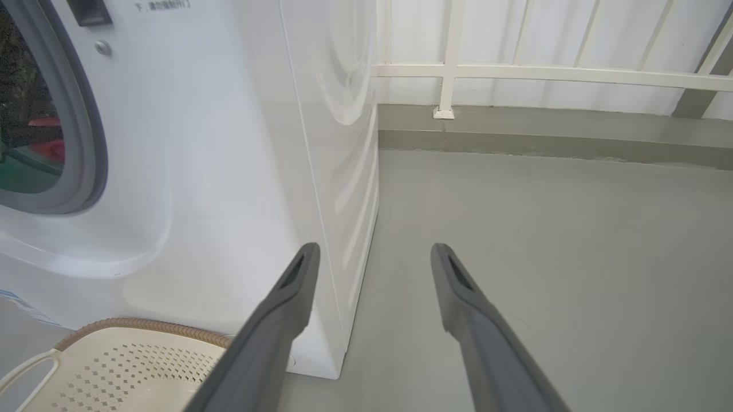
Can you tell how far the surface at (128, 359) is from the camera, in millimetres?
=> 416 millimeters
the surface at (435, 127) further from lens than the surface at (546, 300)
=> yes
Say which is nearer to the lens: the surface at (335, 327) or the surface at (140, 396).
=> the surface at (335, 327)
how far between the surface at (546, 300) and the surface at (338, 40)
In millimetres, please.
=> 569 millimeters
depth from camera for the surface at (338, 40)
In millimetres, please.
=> 273 millimeters
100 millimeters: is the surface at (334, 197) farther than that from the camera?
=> yes
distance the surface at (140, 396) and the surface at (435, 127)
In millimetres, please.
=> 1055 millimeters
